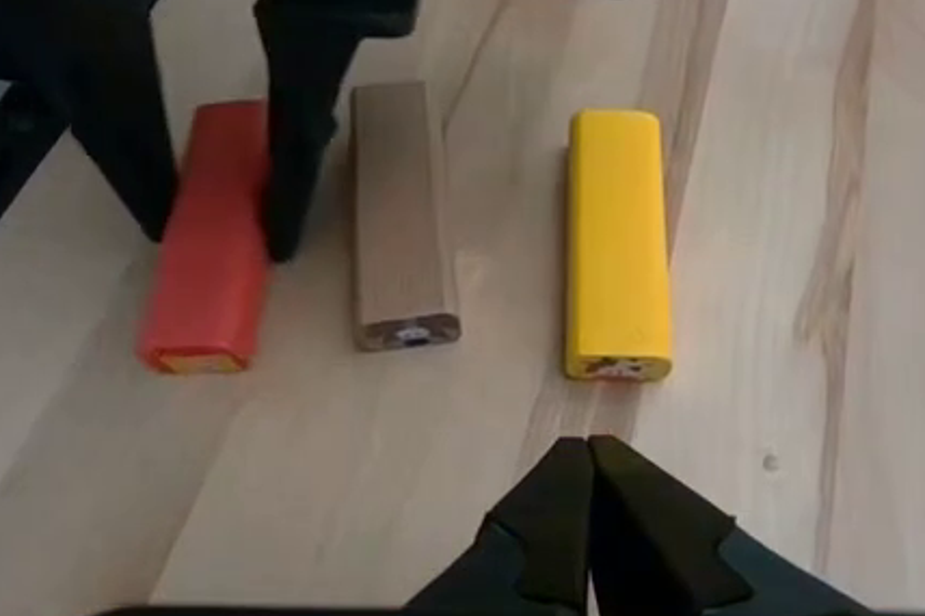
<question>To get the yellow block seen at (619,346) to the horizontal middle of the wrist-camera image, which way does it need to be moved sideways?</question>
<answer>Left.</answer>
<question>Toward which side of the image, left or right, must the red block seen at (215,264) move to be horizontally centred?</question>
<answer>Right.</answer>
<question>Based on the image, is the yellow block seen at (619,346) less than 10 millimetres across? Write 1 for yes and 0 for no.</question>
<answer>0</answer>
<question>I'm curious, is the red block seen at (215,264) narrower than 58 millimetres? Write 1 for yes and 0 for no.</question>
<answer>1</answer>
